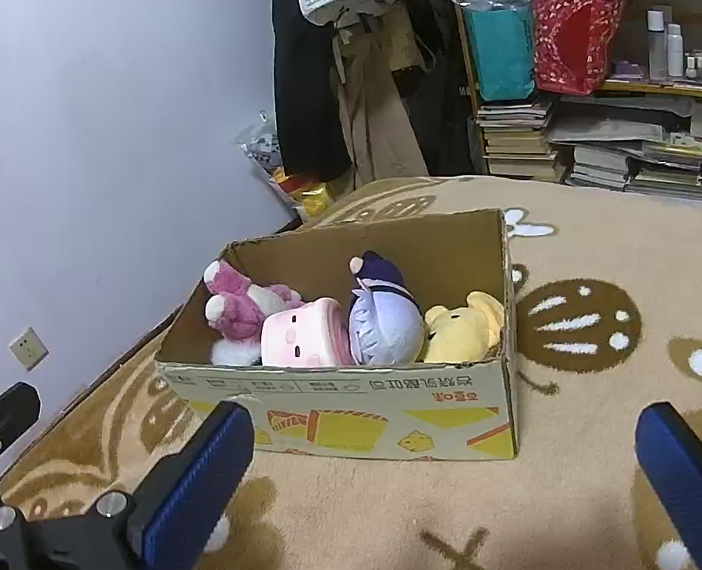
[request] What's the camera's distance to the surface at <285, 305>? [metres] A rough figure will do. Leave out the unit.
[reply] 0.39
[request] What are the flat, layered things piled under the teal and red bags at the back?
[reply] They are stacks of books and papers.
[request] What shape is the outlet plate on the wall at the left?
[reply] roughly square
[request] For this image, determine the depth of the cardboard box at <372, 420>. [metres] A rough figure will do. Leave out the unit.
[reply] 0.28
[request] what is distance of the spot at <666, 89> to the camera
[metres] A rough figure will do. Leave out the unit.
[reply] 0.80
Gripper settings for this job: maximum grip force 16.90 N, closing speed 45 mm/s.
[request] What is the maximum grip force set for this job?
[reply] 16.90 N
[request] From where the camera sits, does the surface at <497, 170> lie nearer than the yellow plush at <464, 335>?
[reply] No
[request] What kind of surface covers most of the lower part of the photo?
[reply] It is a soft tan fabric, like a blanket, with brown and white patterns.
